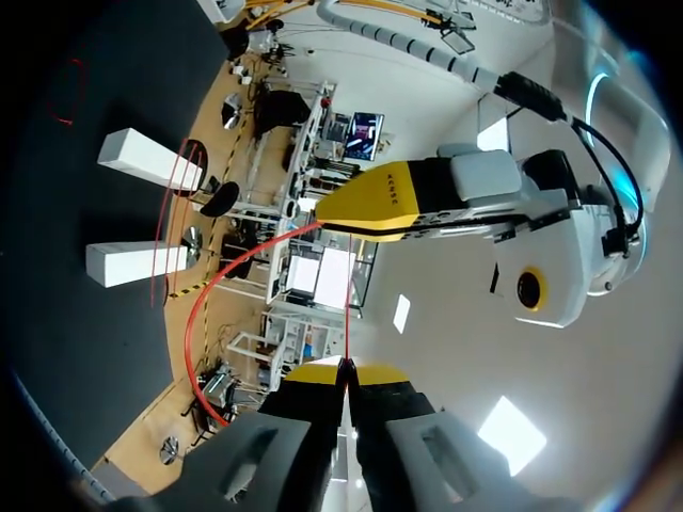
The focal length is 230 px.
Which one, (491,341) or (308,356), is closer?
(491,341)

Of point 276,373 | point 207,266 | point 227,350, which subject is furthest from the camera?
point 276,373

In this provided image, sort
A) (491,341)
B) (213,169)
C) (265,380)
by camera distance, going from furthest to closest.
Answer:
(265,380) > (213,169) > (491,341)

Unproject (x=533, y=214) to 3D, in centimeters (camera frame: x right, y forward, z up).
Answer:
(10.6, 9.3, 2.6)

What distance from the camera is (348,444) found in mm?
4471

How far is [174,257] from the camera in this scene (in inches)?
17.36

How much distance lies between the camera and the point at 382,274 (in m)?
5.686

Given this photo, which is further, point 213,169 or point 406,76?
point 406,76

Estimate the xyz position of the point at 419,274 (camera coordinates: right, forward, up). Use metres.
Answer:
(1.169, 3.480, -0.218)

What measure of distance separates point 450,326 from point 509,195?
250.4 cm

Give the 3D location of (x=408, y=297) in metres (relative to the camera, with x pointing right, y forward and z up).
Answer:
(1.054, 3.755, -0.622)

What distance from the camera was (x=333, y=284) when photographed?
236.3 cm

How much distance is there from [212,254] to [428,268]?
282.1 cm

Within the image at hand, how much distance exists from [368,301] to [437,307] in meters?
3.630

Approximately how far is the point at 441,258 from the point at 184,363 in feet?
10.844

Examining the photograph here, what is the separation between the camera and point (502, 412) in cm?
102.3

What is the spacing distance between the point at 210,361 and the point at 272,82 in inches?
132.81

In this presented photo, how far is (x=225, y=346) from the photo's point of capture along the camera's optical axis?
2.646m

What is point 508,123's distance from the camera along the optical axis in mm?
1510

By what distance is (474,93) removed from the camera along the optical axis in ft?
6.278

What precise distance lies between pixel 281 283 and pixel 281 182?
2354 mm

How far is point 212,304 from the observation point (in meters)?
2.216

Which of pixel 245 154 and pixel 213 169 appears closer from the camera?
pixel 213 169
